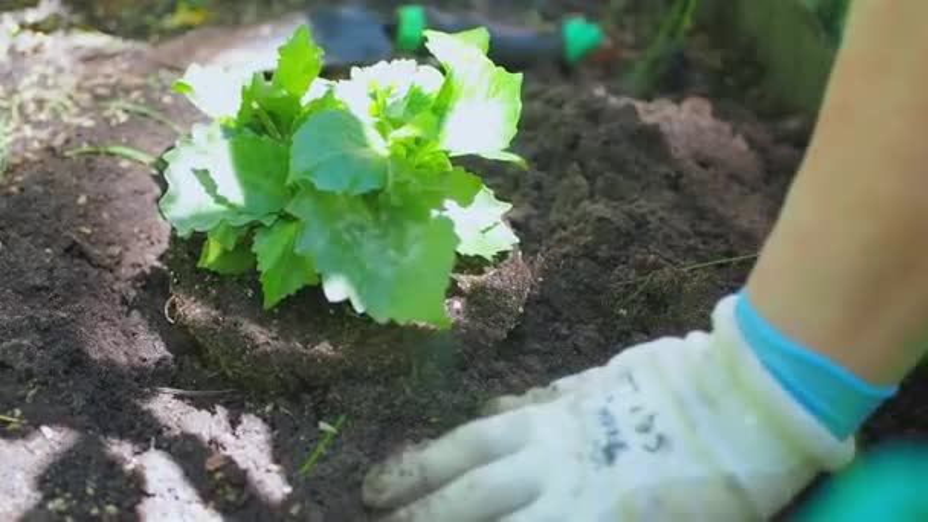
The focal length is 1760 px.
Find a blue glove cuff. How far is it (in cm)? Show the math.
Pixel: (811, 376)
Edges: (734, 315), (866, 418)
Size in pixels = sqrt((866 - 734)**2 + (418 - 315)**2) = 167 px
Physical size ~ 7.5 cm
Distance from the camera = focal length * physical size / size in pixels = 1760 * 7.5 / 167 = 79.0 cm
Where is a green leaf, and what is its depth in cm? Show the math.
Pixel: (379, 255)
Edges: (290, 206), (444, 293)
Size in pixels = sqrt((444 - 290)**2 + (293 - 206)**2) = 177 px
Physical size ~ 8.5 cm
Distance from the camera = focal length * physical size / size in pixels = 1760 * 8.5 / 177 = 84.5 cm
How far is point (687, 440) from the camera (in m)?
0.811
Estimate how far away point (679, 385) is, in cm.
82.7
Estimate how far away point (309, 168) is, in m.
0.839
